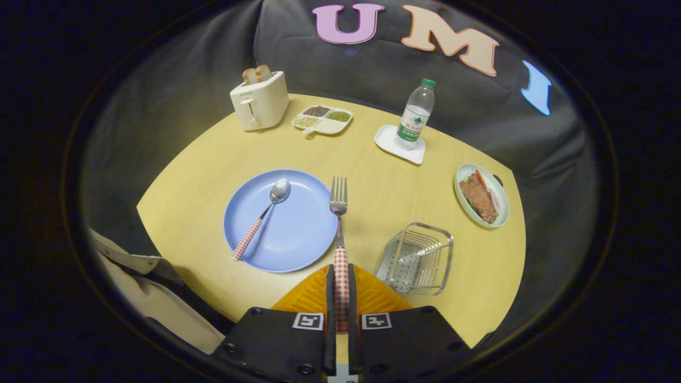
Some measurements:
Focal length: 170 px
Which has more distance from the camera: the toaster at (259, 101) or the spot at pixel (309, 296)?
the toaster at (259, 101)
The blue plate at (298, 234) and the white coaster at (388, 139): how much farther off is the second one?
16.1 centimeters
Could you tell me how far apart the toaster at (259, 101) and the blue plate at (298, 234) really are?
39.5 centimeters
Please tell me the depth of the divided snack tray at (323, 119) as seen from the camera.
46.3 centimeters
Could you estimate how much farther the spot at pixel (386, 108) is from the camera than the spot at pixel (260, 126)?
16.2 centimeters
